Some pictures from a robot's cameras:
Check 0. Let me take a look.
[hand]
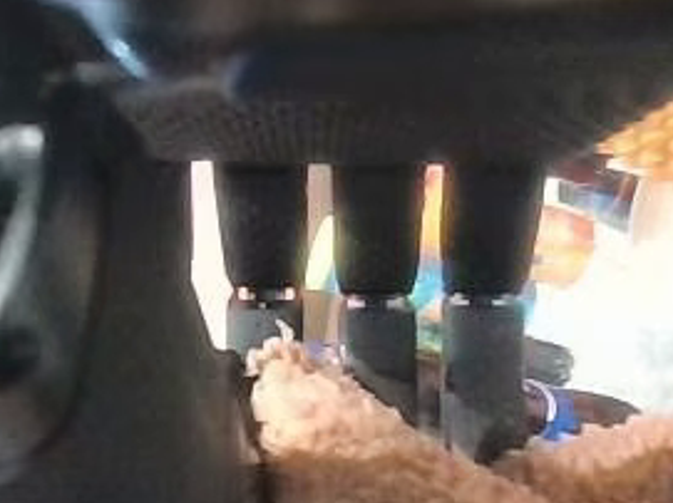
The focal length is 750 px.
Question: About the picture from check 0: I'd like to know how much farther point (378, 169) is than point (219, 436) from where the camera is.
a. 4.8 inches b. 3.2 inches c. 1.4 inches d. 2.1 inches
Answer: d.

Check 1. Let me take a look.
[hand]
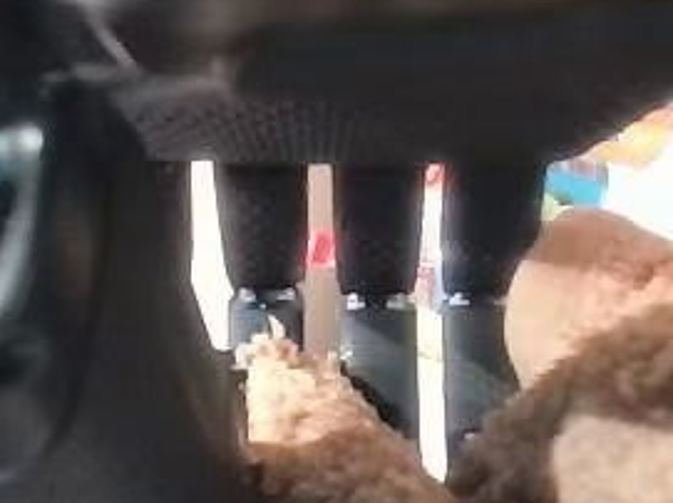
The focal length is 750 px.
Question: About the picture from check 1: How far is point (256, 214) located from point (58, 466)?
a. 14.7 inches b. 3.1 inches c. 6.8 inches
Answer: b.

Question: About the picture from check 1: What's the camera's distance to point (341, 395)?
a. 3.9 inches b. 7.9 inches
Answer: a.

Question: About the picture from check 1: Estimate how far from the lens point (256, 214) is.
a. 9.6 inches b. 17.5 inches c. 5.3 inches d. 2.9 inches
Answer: c.

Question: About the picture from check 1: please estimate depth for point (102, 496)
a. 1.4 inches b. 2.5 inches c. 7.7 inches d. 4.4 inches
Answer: b.

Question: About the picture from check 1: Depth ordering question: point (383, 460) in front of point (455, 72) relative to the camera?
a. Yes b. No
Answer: b.

